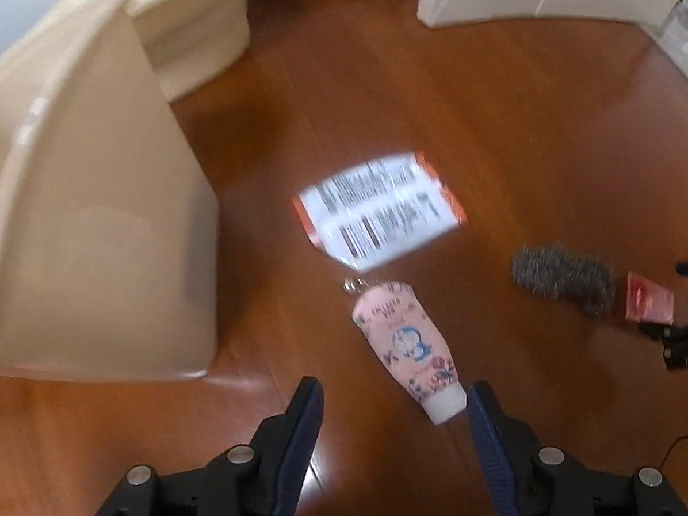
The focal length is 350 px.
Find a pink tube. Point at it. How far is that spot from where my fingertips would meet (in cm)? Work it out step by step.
Where the fingertips would meet: at (387, 389), depth ~ 13.1 cm
Pink tube: at (406, 350), depth ~ 28.6 cm
Ahead = object depth - fingertip depth = 28.6 - 13.1 = 15.5 cm
Right of the fingertips ~ 1.5 cm
Down from the fingertips ~ 0.8 cm
Total distance = sqrt(ahead**2 + right**2 + down**2) = sqrt(15.5**2 + 1.5**2 + 0.8**2) = 15.6 cm
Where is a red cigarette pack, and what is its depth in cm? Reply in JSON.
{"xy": [649, 298], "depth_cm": 33.4}
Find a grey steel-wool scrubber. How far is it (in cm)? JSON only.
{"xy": [561, 276], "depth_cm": 33.6}
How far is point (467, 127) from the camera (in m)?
0.393
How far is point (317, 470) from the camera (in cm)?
28.5
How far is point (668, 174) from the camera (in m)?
0.425
